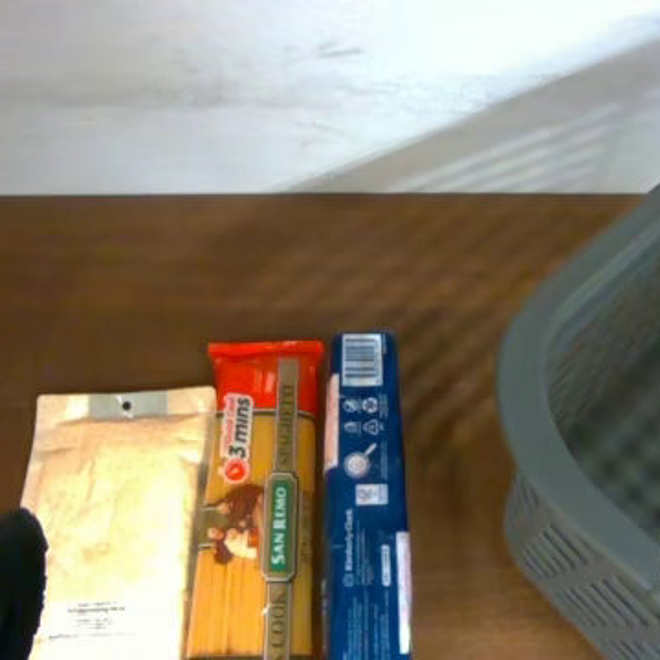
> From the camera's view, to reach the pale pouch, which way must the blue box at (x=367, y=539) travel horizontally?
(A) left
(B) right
(A) left
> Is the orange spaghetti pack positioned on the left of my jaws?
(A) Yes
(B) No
(A) Yes
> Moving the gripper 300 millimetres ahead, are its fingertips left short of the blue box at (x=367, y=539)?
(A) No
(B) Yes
(A) No
